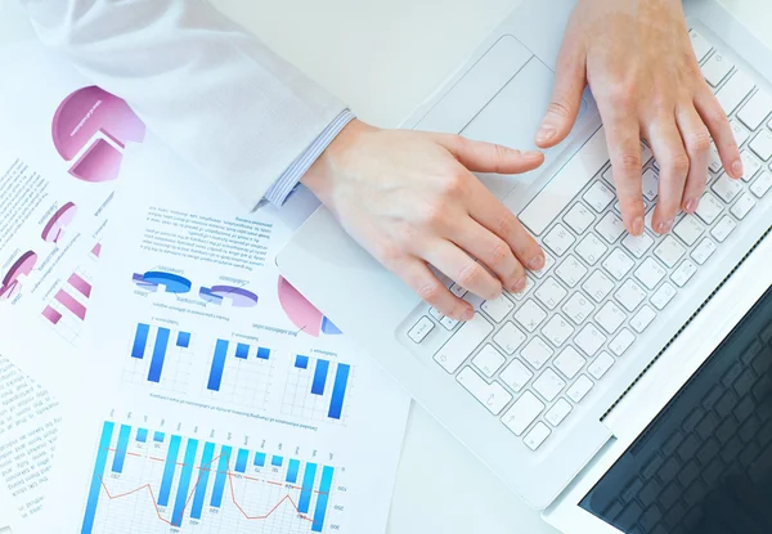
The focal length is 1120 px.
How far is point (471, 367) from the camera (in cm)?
69.2
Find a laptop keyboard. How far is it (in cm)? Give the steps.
Position in the image: (597, 273)
Endpoints: (474, 396), (767, 95)
Apparent span = sqrt((767 - 474)**2 + (396 - 95)**2) = 420 px
True span ~ 26.0 cm
Depth = focal length * true span / apparent span = 1120 * 26.0 / 420 = 69.3 cm
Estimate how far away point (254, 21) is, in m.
0.76
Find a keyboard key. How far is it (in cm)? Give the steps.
Position in the image: (463, 344)
Endpoints: (441, 364), (485, 321)
Apparent span = sqrt((485 - 441)**2 + (364 - 321)**2) = 62 px
True span ~ 3.8 cm
Depth = focal length * true span / apparent span = 1120 * 3.8 / 62 = 68.6 cm
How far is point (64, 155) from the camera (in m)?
0.76
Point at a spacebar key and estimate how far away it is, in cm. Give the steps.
Position in the image: (566, 184)
Endpoints: (528, 228), (605, 133)
Apparent span = sqrt((605 - 528)**2 + (228 - 133)**2) = 122 px
True span ~ 7.6 cm
Depth = focal length * true span / apparent span = 1120 * 7.6 / 122 = 69.8 cm
